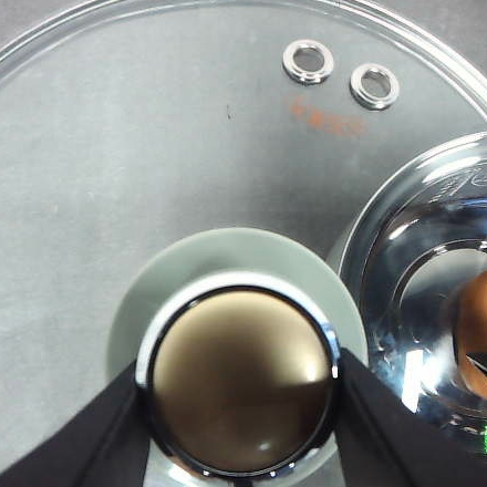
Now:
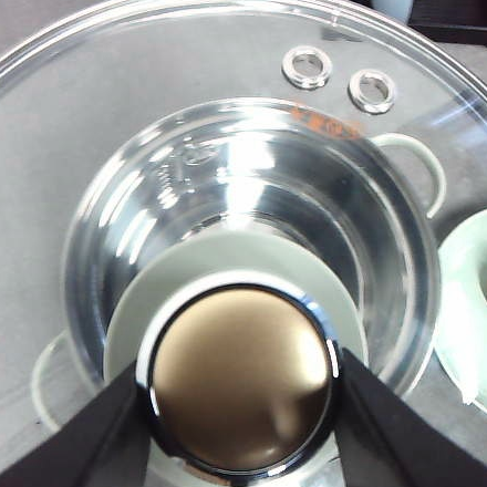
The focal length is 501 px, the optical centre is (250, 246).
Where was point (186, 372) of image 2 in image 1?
moved
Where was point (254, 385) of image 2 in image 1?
moved
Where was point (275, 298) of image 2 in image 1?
moved
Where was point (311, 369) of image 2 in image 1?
moved
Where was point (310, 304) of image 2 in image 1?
moved
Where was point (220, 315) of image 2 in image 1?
moved
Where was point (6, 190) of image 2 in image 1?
[264, 153]
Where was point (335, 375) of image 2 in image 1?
on the gripper
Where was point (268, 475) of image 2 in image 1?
moved
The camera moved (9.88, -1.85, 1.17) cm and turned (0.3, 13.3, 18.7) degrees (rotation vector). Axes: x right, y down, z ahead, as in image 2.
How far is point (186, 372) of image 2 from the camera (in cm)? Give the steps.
Same point in image 1: it moved, so can't triangulate
Depth by eye ≈ 10.4 cm
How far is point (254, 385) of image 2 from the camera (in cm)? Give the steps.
Same point in image 1: it moved, so can't triangulate
Depth by eye ≈ 10.4 cm
